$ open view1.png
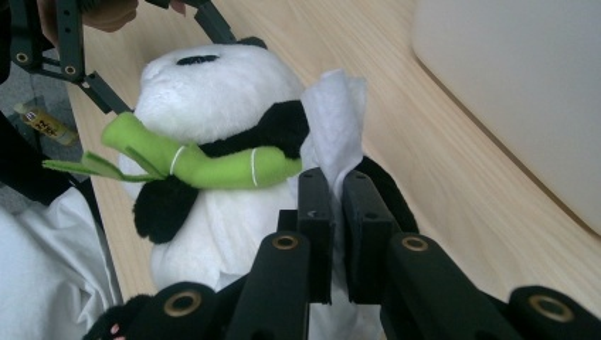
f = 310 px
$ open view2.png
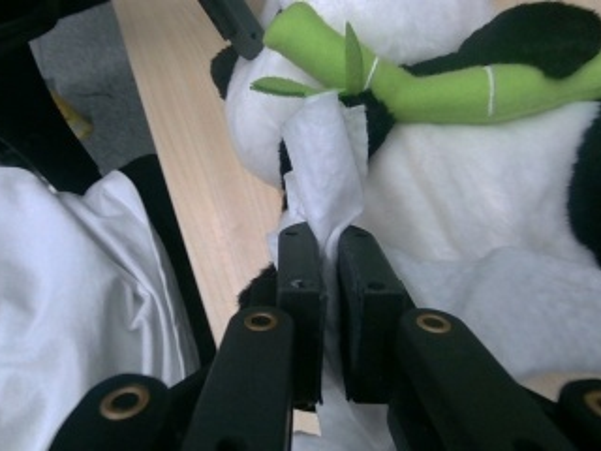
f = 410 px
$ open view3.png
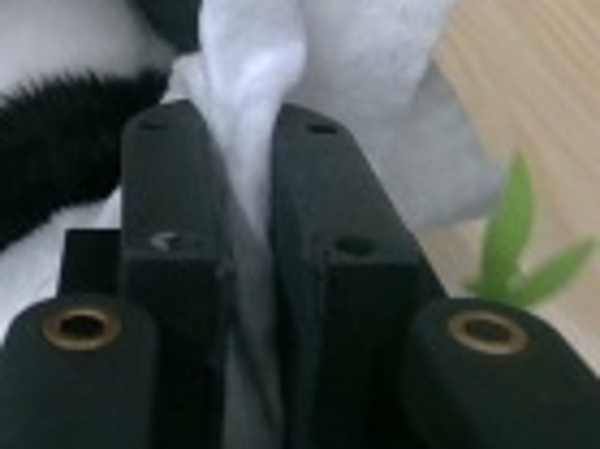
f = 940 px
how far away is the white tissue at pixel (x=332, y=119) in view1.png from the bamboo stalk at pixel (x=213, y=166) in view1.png 2.9 inches
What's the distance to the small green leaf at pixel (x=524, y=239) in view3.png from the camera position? 11.7 inches
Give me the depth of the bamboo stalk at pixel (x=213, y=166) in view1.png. 5.8 inches
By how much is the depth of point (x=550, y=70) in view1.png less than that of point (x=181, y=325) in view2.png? 5.9 inches
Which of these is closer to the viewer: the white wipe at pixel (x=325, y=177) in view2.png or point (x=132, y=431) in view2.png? point (x=132, y=431) in view2.png
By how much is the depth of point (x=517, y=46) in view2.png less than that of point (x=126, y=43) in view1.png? 8.7 inches
